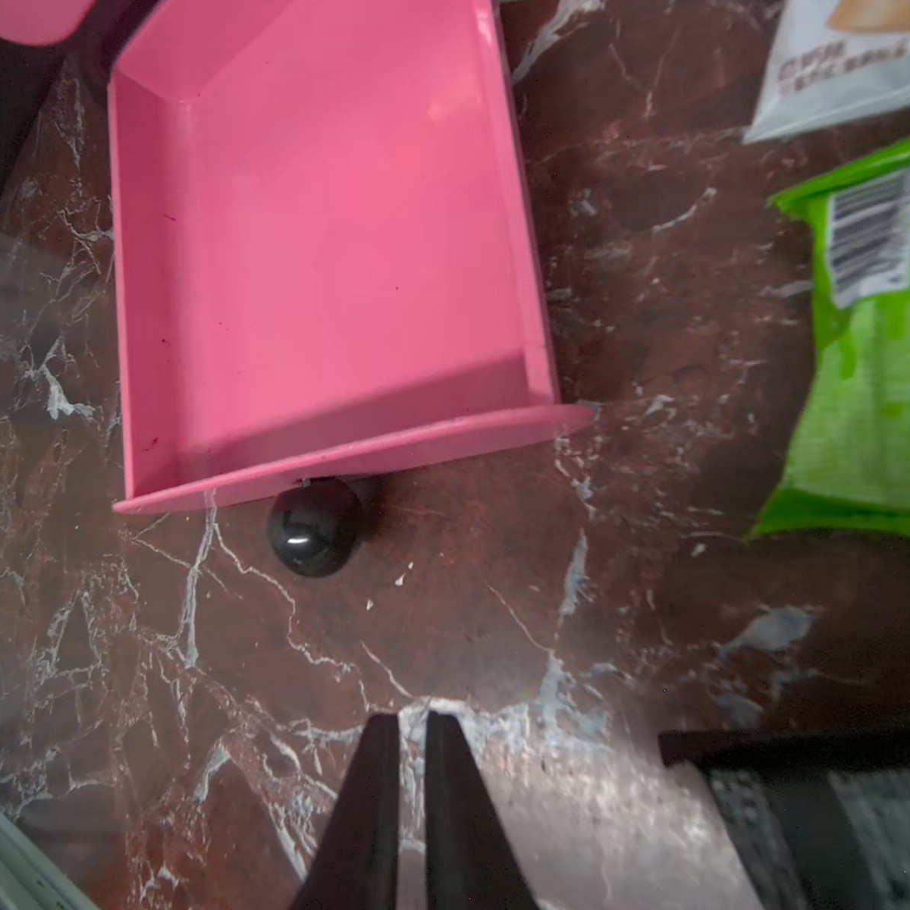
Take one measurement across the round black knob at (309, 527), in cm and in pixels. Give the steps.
Real size ≈ 2.9 cm
Edge pixels: (268, 527), (360, 527)
Size in pixels = 360 − 268 = 92 px
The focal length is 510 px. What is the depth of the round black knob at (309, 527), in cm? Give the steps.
Depth = focal length × real size / size in pixels = 510 × 2.9 / 92 = 16.1 cm
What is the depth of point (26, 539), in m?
0.343
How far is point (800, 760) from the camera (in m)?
0.092
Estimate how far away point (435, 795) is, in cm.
8.3
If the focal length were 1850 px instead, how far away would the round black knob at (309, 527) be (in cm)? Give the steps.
Depth = focal length × real size / size in pixels = 1850 × 2.9 / 92 = 58.3 cm
